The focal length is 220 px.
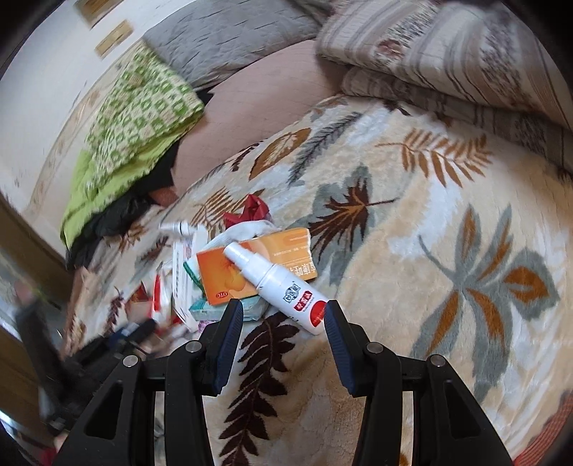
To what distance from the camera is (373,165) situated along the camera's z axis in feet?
0.823

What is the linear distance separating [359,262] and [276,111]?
0.489 meters

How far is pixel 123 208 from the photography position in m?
0.493

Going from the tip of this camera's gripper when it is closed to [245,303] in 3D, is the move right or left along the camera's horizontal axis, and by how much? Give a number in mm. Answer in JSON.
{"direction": "left", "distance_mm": 33}

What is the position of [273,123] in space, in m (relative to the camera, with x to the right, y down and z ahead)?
(-0.026, -0.324, 0.509)

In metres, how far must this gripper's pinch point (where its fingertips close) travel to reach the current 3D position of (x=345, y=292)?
0.065

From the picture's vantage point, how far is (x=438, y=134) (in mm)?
223

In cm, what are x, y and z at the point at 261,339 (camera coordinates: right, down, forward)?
(-1.9, 8.2, 18.4)

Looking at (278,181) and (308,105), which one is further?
(308,105)

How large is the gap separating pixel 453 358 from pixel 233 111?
625 mm

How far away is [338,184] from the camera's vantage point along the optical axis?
26.5 cm

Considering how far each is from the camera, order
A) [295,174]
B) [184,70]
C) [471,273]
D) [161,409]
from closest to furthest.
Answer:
1. [471,273]
2. [161,409]
3. [295,174]
4. [184,70]

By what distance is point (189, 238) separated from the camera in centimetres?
21.2

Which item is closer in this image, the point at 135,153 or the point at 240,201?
the point at 240,201

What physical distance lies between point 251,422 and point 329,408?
65 millimetres

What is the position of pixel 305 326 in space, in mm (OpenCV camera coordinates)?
(17, 58, 155)

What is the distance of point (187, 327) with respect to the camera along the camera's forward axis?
207mm

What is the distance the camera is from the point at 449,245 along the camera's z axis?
0.146 m

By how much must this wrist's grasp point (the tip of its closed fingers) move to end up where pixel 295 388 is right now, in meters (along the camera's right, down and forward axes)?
(0.008, 0.069, 0.011)

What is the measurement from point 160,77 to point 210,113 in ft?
0.658

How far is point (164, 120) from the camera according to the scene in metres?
0.440

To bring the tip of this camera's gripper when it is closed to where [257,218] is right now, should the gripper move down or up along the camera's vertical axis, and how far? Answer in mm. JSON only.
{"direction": "up", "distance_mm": 69}

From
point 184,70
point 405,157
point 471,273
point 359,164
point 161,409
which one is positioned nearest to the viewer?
point 471,273

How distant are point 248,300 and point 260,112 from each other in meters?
0.504

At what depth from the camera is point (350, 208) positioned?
23.4 cm

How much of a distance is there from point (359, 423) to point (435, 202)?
0.662 feet

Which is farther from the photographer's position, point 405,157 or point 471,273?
point 405,157
